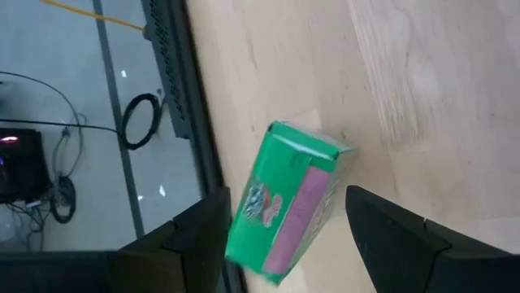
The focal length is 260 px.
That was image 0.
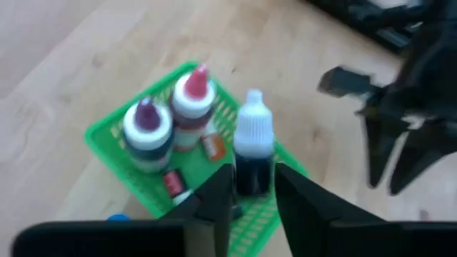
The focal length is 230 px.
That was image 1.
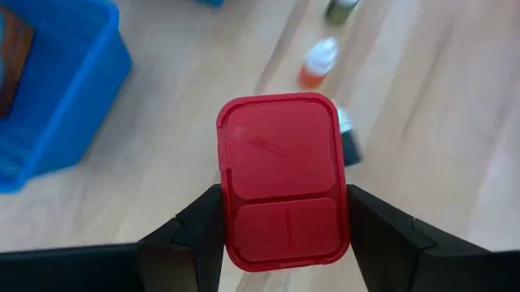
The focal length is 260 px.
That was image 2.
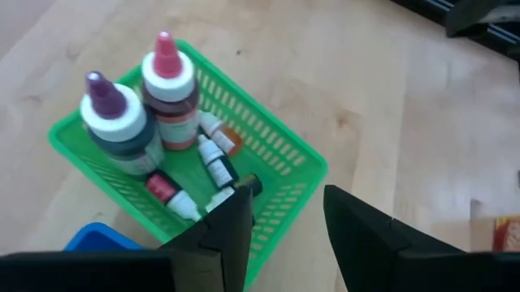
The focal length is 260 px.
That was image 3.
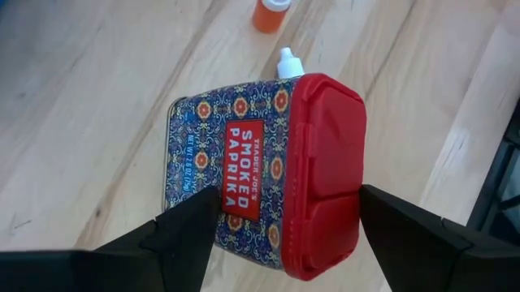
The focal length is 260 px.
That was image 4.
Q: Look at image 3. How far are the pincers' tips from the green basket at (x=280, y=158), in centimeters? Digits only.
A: 11.0
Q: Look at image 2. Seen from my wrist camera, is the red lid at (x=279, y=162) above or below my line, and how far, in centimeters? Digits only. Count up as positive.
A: +1.8
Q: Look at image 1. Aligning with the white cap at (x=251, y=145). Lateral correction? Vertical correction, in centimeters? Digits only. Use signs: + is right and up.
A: (-0.1, +1.6)
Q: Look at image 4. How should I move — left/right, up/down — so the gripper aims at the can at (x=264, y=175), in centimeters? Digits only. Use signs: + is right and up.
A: (-0.9, +1.5)
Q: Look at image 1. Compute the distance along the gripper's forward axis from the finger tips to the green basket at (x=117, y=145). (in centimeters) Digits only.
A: 6.5
